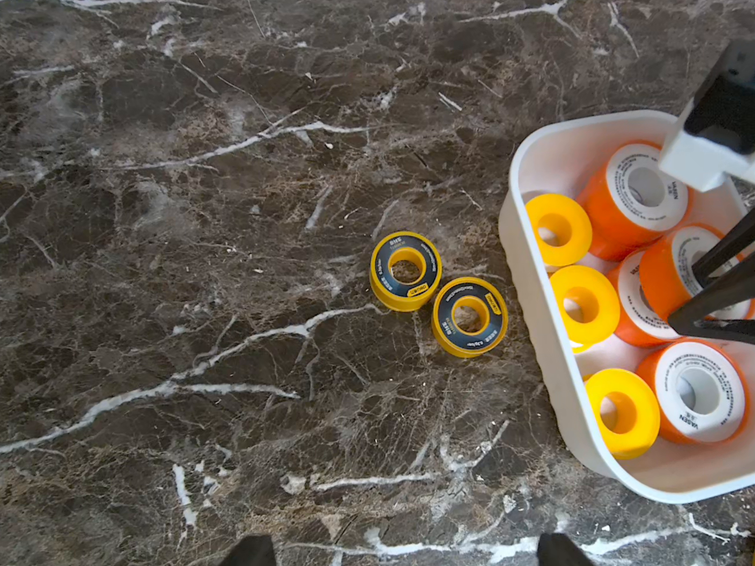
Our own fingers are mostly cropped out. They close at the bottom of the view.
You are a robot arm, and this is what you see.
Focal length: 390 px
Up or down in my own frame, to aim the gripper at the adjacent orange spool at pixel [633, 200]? Up
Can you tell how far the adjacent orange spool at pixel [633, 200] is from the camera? 287mm
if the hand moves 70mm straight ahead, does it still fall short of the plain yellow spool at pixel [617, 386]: Yep
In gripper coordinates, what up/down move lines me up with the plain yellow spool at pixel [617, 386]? Down: 68mm
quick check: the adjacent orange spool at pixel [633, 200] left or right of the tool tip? Right
